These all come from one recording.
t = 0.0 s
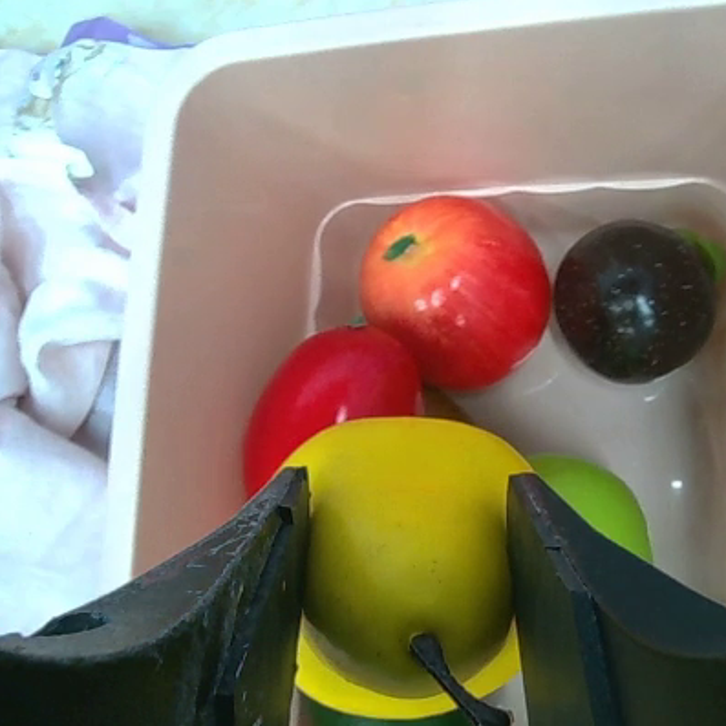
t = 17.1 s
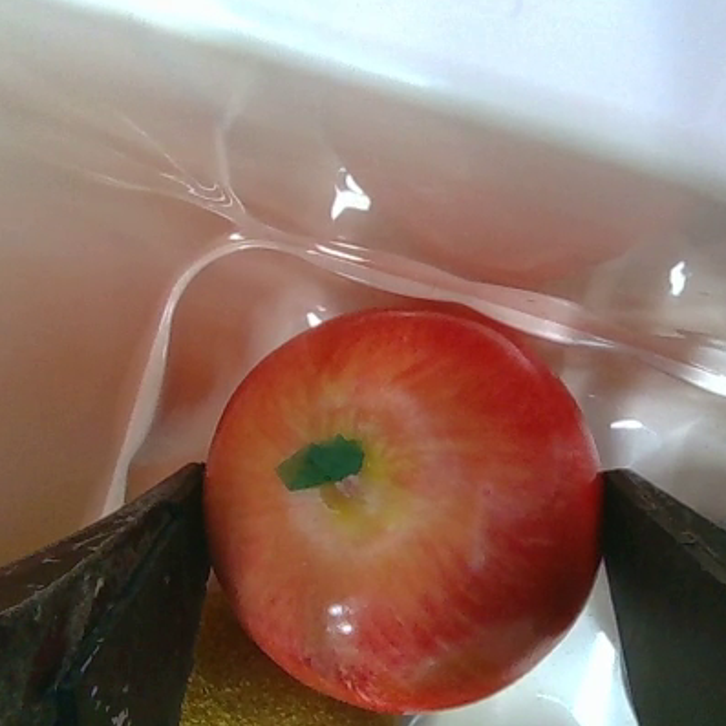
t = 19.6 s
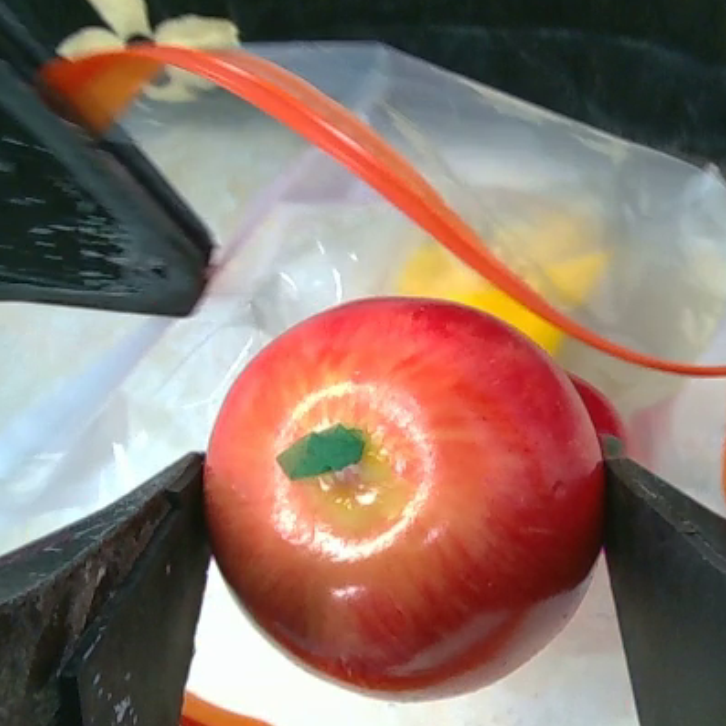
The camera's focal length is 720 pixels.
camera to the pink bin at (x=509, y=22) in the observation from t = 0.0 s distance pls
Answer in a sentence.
I'd estimate 8.1 in.
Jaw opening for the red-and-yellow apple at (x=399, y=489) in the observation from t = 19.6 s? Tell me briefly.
Looks like 2.7 in.
